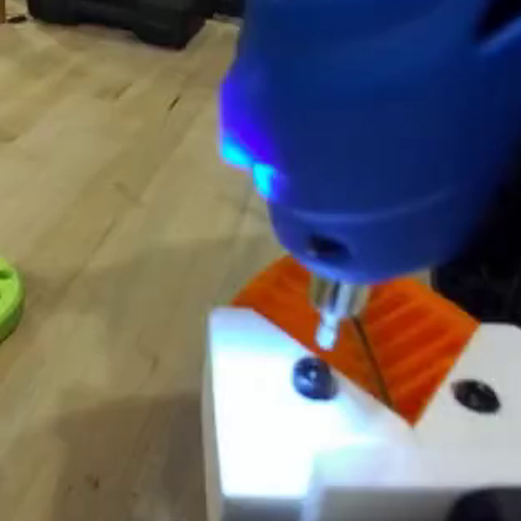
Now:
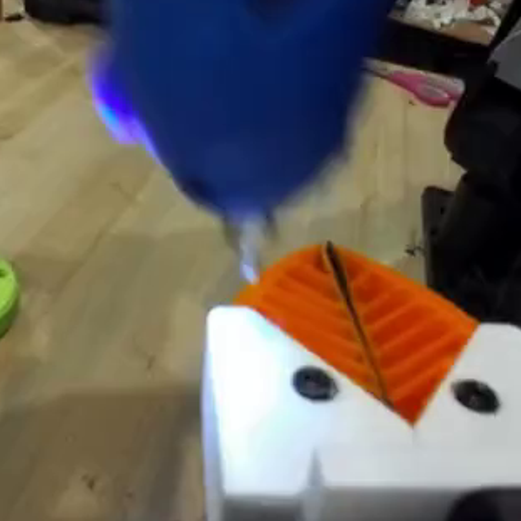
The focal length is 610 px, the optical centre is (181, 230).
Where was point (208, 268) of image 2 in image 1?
[210, 268]
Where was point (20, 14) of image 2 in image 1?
[24, 15]
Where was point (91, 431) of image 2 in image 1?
[95, 432]
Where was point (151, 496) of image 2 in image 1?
[155, 497]
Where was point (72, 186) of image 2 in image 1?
[76, 187]
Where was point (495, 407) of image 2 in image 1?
on the gripper
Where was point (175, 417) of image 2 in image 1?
[178, 418]
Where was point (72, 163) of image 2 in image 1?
[76, 164]
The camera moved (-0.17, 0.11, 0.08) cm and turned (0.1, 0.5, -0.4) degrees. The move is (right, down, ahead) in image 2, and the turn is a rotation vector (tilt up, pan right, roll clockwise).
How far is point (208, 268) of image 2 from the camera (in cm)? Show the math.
In image 1: (210, 268)
Lens distortion: small
With the camera's turn undone = (210, 268) rotated by (-0.1, -0.5, 0.4) degrees = (204, 269)
Parallax in x = 204 - 208 = -4 px, too small to triangulate
Estimated depth ≈ 45.7 cm
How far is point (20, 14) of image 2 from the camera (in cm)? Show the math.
In image 1: (24, 15)
Lens distortion: small
With the camera's turn undone = (24, 15) rotated by (-0.1, -0.5, 0.4) degrees = (20, 15)
Parallax in y = 15 - 14 = 1 px, too small to triangulate
Estimated depth ≈ 87.9 cm
